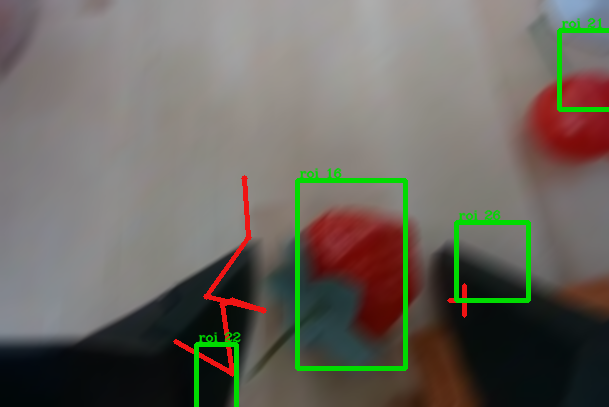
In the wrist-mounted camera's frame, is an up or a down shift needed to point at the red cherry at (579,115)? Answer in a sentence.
In image space, the end effector points at the red cherry at (579,115) after moving up.
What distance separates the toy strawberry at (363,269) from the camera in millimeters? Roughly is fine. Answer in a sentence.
The camera is separated from the toy strawberry at (363,269) by 91 mm.
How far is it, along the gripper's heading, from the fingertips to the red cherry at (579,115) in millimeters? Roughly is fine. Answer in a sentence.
The remaining forward travel before the fingers are even with the red cherry at (579,115) is 13 mm.
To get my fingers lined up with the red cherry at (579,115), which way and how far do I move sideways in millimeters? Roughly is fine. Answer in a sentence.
To line the gripper up with the red cherry at (579,115), it needs to move 65 mm right.
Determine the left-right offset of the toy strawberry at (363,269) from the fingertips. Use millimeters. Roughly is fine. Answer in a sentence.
The lateral move that lines the hand up with the toy strawberry at (363,269) is 2 mm right.
